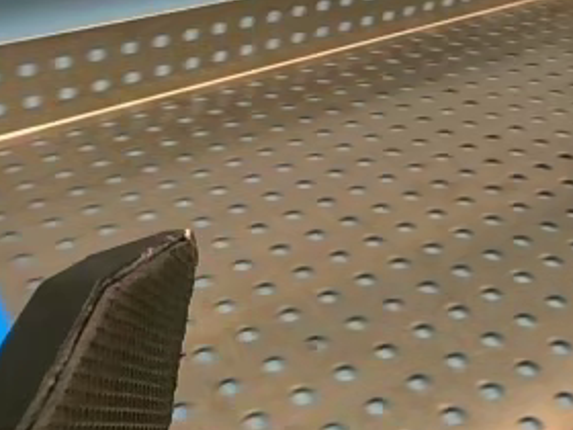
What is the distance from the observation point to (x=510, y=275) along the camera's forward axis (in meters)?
0.266

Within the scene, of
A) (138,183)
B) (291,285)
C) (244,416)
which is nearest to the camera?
(244,416)

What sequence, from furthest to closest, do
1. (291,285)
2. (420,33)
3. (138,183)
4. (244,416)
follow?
(420,33), (138,183), (291,285), (244,416)

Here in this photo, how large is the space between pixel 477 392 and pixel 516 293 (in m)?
0.045

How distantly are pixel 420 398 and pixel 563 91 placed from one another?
0.209 meters

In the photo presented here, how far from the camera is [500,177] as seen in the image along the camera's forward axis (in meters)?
0.314

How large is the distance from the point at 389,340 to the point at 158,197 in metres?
0.107

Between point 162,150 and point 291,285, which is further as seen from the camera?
point 162,150

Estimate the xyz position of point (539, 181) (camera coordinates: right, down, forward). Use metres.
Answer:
(0.100, -0.013, 0.311)

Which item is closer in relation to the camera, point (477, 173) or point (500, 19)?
point (477, 173)

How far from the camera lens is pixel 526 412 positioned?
22.0 cm

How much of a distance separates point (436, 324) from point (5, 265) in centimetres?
13.9

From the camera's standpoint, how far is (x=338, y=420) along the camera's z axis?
0.719 ft

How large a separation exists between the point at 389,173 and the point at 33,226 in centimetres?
13.1

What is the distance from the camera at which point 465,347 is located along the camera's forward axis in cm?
23.9

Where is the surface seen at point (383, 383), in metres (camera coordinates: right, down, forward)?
(0.028, 0.047, 0.229)

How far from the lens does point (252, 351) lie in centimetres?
24.0

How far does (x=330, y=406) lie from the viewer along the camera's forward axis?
22.3 centimetres

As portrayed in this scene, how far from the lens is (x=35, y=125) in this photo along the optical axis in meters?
0.348

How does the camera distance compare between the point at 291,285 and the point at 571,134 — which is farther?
the point at 571,134

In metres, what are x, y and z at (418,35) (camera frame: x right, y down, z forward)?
(0.071, -0.096, 0.424)

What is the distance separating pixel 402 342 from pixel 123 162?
0.137 meters

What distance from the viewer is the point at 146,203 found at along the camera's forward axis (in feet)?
0.986
